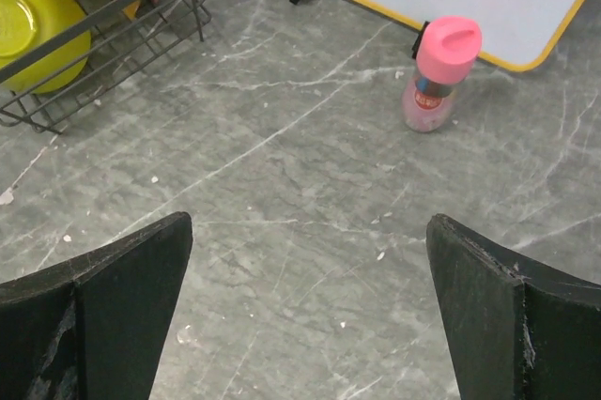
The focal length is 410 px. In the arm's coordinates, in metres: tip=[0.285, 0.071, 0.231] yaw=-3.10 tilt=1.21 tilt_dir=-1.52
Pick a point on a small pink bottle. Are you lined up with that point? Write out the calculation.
Small pink bottle: at (450, 47)
Spot straight below the gripper: (325, 279)
Error right in the image ≈ 0.092 m
Error up in the image ≈ 0.148 m
Image right, in the arm's axes = (cos(yaw), sin(yaw)) = (cos(-3.10), sin(-3.10)) = (-0.999, -0.042)
Image up, in the arm's axes = (-sin(yaw), cos(yaw)) = (0.042, -0.999)
Move = error right × image right + error up × image up = 0.092 × (-0.999, -0.042) + 0.148 × (0.042, -0.999) = (-0.086, -0.152) m
Target = tip + move = (0.285, 0.071) + (-0.086, -0.152) = (0.199, -0.081) m
Distance to move = √((-0.086)² + (-0.152)²) = 0.175 m
Lined up (within 0.02 m)? 0.175 ≥ 0.02, so no
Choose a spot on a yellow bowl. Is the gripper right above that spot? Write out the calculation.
Yellow bowl: at (10, 9)
Spot straight below the gripper: (325, 279)
Error right in the image ≈ -0.270 m
Error up in the image ≈ 0.217 m
Image right, in the arm's axes = (cos(yaw), sin(yaw)) = (cos(-3.10), sin(-3.10)) = (-0.999, -0.042)
Image up, in the arm's axes = (-sin(yaw), cos(yaw)) = (0.042, -0.999)
Move = error right × image right + error up × image up = -0.270 × (-0.999, -0.042) + 0.217 × (0.042, -0.999) = (0.279, -0.205) m
Target = tip + move = (0.285, 0.071) + (0.279, -0.205) = (0.564, -0.134) m
Distance to move = √(0.279² + (-0.205)²) = 0.346 m
Lined up (within 0.02 m)? 0.346 ≥ 0.02, so no
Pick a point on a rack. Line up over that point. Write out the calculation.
Rack: at (135, 40)
Spot straight below the gripper: (325, 279)
Error right in the image ≈ -0.210 m
Error up in the image ≈ 0.255 m
Image right, in the arm's axes = (cos(yaw), sin(yaw)) = (cos(-3.10), sin(-3.10)) = (-0.999, -0.042)
Image up, in the arm's axes = (-sin(yaw), cos(yaw)) = (0.042, -0.999)
Move = error right × image right + error up × image up = -0.210 × (-0.999, -0.042) + 0.255 × (0.042, -0.999) = (0.221, -0.246) m
Target = tip + move = (0.285, 0.071) + (0.221, -0.246) = (0.506, -0.175) m
Distance to move = √(0.221² + (-0.246)²) = 0.331 m
Lined up before moving (within 0.02 m)? 0.331 ≥ 0.02, so no
